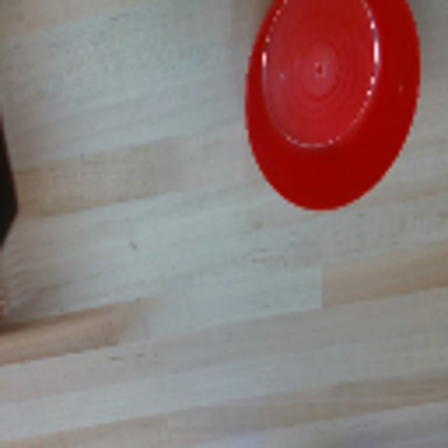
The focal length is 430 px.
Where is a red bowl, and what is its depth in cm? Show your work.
Position in the image: (334, 89)
Edge pixels: (246, 105), (414, 105)
Size in the image = 414 - 246 = 168 px
Real size ≈ 12.2 cm
Distance = focal length × real size / size in the image = 430 × 12.2 / 168 = 31.2 cm
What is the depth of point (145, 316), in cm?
40.5
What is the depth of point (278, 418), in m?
0.45
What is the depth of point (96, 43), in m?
0.32
